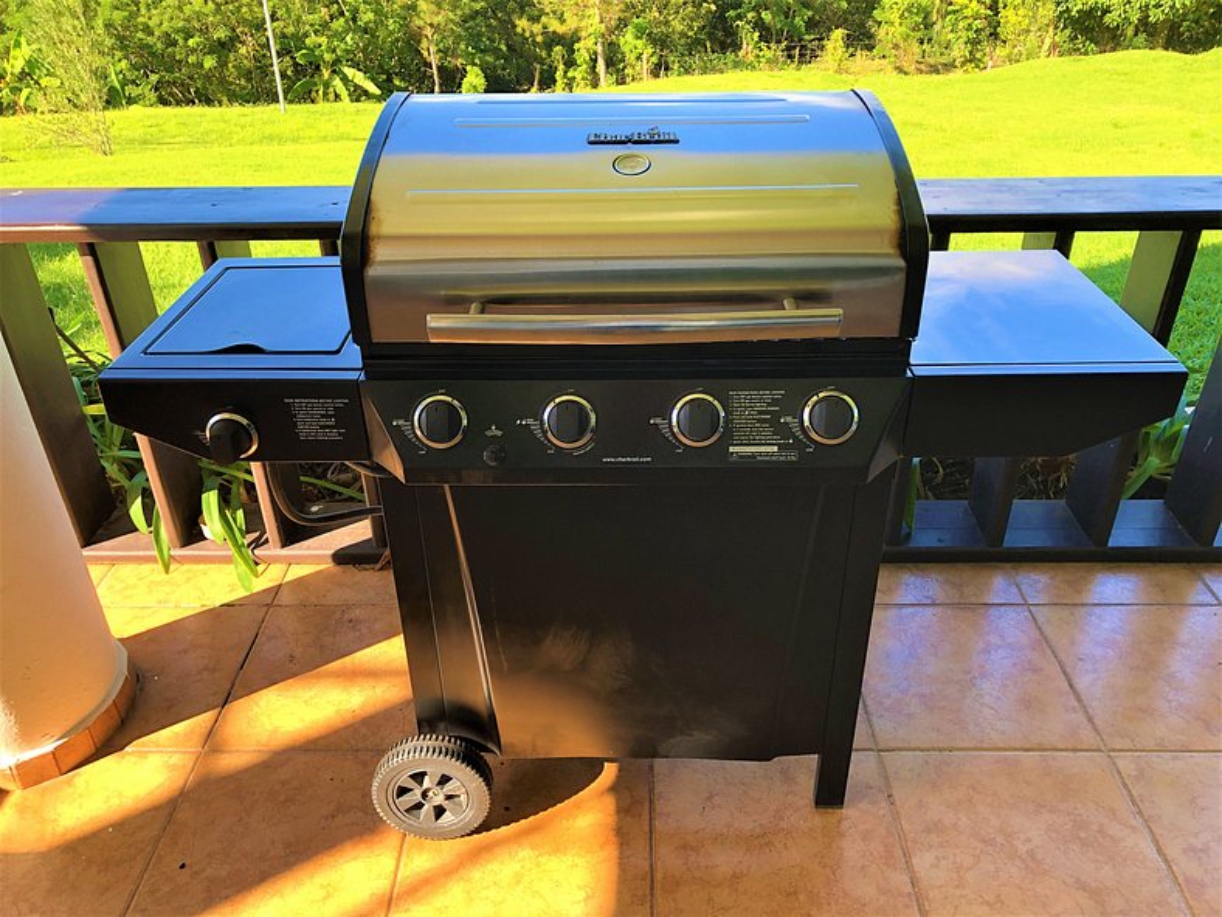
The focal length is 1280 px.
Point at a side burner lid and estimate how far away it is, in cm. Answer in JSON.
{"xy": [256, 321], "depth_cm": 166.9}
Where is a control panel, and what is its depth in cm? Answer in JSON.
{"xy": [636, 424], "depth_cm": 151.3}
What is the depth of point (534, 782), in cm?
207.8
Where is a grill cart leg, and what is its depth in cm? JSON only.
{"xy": [852, 640], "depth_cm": 177.6}
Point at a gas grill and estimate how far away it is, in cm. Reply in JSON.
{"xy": [630, 410], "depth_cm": 150.5}
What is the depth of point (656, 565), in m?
1.704
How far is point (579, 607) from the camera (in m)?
1.748
